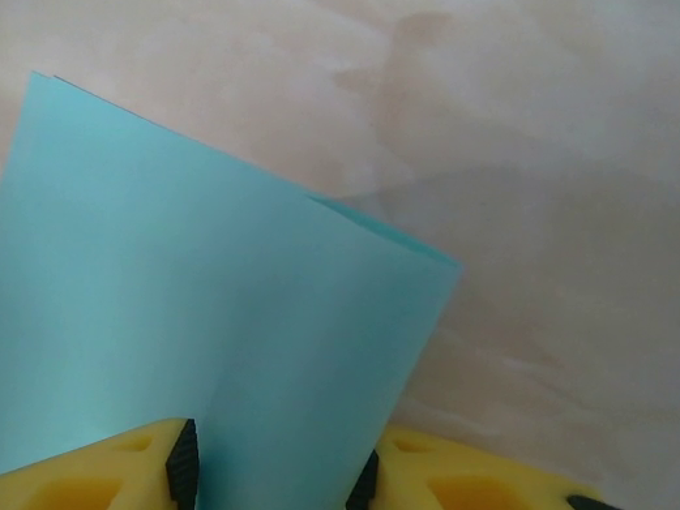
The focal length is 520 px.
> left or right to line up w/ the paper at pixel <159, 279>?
Should be left.
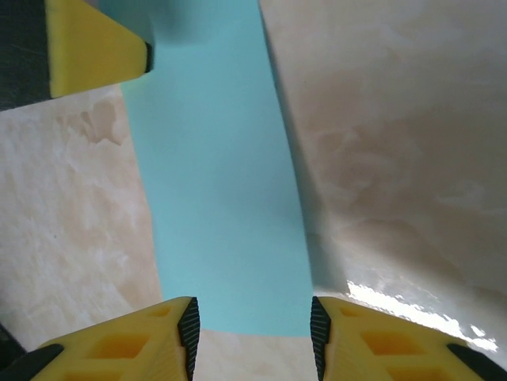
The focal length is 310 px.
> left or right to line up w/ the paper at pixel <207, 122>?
Should be left.
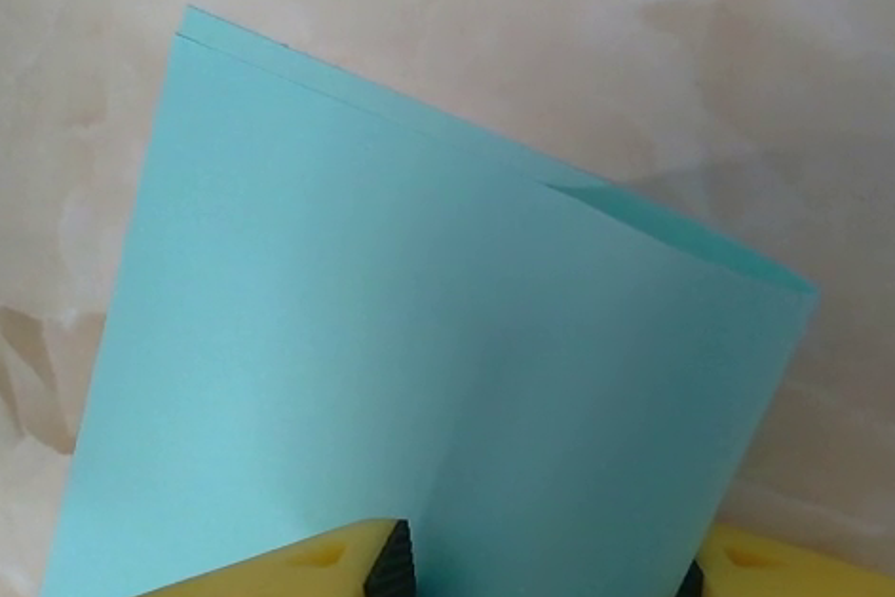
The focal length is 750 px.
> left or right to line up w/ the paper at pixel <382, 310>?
Should be left.
